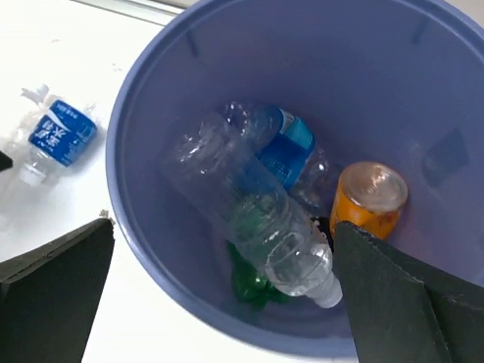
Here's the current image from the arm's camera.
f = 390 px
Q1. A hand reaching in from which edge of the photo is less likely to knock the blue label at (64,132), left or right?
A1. right

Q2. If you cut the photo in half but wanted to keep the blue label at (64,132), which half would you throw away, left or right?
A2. right

